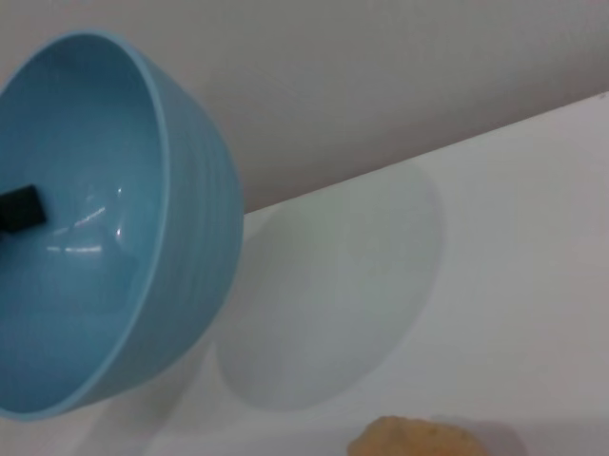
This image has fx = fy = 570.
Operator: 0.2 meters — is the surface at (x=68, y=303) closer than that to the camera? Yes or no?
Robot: No
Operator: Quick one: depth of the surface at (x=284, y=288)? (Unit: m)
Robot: 0.362 meters
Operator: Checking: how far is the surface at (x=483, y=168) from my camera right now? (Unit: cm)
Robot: 32.2 centimeters
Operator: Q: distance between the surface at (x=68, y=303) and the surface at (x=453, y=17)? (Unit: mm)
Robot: 239 millimeters
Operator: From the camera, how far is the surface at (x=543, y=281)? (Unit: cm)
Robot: 26.7 centimeters
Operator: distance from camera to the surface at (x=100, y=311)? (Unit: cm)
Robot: 27.7 centimeters
